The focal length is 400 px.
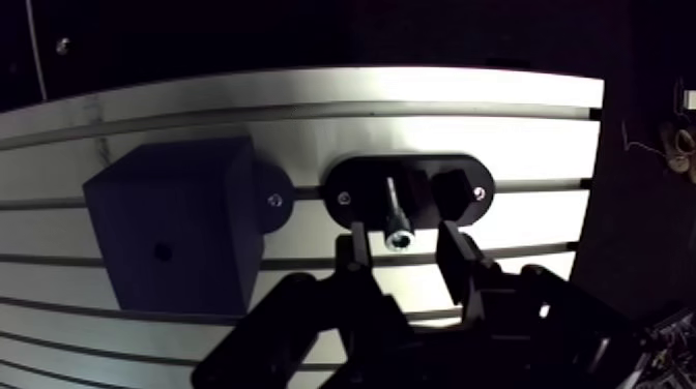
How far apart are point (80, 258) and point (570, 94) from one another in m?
0.372

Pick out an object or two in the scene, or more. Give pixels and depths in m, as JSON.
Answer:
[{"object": "black oval holder", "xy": [462, 190], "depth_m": 0.204}, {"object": "black block", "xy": [176, 221], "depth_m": 0.171}]

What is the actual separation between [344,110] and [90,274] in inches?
9.03

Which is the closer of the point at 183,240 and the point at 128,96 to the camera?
the point at 183,240

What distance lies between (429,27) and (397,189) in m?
1.033

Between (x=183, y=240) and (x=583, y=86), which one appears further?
(x=583, y=86)

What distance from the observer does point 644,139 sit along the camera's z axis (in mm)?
1202

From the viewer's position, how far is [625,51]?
1089 millimetres

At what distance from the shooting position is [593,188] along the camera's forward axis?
50.10 inches

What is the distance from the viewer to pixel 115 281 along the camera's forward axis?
184mm

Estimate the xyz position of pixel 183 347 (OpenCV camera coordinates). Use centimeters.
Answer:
(-12.2, 12.1, 29.2)

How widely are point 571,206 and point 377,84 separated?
162mm

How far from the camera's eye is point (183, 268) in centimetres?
18.0

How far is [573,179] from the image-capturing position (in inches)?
9.60

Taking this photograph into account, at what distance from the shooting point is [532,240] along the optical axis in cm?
25.4

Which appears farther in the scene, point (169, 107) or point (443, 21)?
point (443, 21)

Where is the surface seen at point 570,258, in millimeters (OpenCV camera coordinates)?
(180, 45, 261)

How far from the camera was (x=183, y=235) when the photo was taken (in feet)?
0.569
